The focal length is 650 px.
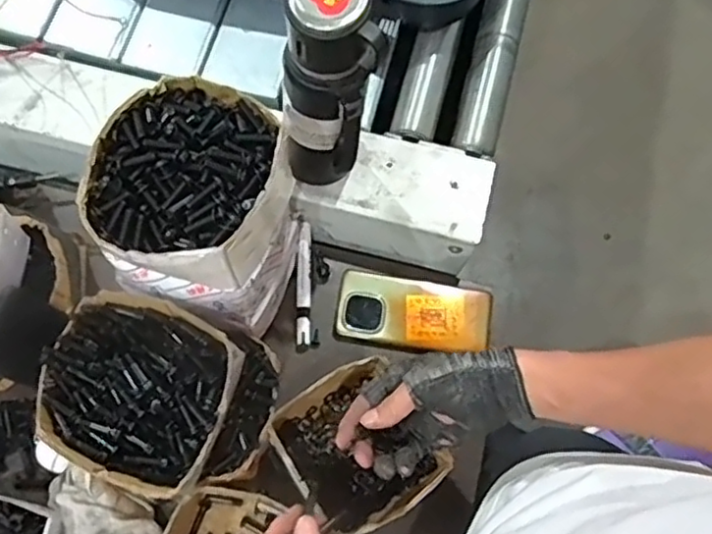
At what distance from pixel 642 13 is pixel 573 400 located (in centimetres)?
166.5

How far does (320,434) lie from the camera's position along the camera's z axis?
26.43 inches

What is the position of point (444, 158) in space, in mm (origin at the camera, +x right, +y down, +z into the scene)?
(93, -118, 733)

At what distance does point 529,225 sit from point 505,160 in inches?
6.33

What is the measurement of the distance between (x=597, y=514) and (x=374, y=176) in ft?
1.35

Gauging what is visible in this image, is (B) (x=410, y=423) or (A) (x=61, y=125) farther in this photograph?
(A) (x=61, y=125)

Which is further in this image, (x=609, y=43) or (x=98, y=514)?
(x=609, y=43)

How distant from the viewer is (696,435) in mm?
455

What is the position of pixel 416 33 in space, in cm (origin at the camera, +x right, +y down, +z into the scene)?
(6.6, -26.7, 77.4)

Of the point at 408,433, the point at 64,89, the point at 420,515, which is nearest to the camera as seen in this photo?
the point at 408,433

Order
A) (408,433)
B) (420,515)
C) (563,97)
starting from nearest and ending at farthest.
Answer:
(408,433)
(420,515)
(563,97)

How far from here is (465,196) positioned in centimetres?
72.0

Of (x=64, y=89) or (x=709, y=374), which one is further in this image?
(x=64, y=89)

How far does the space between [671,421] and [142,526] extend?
18.45 inches

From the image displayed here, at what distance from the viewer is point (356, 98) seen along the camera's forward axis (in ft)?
1.81

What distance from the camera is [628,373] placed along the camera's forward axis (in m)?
0.47

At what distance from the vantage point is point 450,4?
75.8 centimetres

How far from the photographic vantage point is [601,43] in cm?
179.5

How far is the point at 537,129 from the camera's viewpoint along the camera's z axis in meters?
1.63

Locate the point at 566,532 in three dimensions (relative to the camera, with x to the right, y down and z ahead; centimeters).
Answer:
(13.1, 16.9, 42.2)

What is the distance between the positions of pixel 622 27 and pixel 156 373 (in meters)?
1.71

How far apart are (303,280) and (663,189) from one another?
115.0 centimetres

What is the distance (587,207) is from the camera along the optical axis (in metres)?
1.57
